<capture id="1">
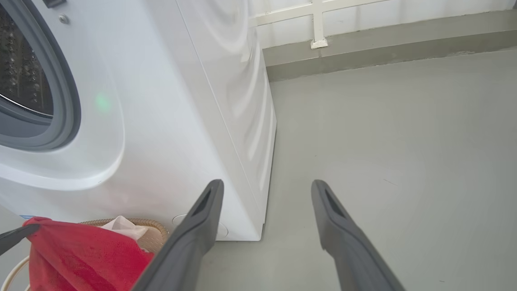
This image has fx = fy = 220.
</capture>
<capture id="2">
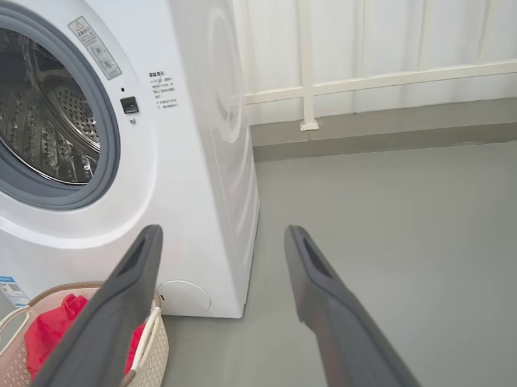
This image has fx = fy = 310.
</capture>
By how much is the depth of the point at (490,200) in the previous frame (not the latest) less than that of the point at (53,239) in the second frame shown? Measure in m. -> 0.139 metres
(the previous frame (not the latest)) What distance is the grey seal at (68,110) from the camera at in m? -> 0.292 metres
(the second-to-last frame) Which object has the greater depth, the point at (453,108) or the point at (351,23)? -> the point at (351,23)
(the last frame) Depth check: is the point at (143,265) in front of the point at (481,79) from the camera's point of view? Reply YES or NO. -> YES
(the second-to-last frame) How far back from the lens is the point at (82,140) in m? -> 0.331 metres
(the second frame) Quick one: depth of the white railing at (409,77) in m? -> 1.253 metres
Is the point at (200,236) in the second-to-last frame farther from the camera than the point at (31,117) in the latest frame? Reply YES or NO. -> NO
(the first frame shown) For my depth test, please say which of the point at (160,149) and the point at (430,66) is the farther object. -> the point at (430,66)
